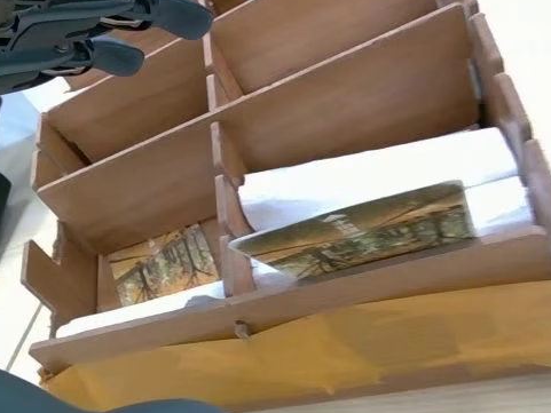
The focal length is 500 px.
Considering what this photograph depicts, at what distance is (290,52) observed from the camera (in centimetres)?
23.0

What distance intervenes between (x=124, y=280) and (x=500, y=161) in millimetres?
172

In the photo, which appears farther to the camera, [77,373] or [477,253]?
[77,373]

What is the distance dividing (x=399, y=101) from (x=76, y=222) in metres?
0.158

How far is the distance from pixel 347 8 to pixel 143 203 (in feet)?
0.412

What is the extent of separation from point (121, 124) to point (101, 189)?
44 mm

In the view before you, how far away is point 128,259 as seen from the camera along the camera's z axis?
247 mm

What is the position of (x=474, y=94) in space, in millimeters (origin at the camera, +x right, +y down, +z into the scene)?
(75, -43, 204)

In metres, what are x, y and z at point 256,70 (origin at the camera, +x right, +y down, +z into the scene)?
(-0.010, -0.064, 0.235)

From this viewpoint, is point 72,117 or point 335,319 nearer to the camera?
point 335,319

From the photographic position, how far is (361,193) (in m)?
0.193

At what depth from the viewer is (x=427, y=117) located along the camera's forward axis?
210 millimetres

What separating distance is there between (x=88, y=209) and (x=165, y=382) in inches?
3.54

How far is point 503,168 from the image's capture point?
6.92 inches

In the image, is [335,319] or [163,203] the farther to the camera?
[163,203]

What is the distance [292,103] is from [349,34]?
0.050 metres

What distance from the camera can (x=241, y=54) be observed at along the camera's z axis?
9.03 inches

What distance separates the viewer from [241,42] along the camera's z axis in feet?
0.740

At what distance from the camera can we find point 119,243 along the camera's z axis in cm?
24.8

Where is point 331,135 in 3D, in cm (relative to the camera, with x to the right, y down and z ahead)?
(2.2, -3.0, 21.4)

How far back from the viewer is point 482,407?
0.187 m
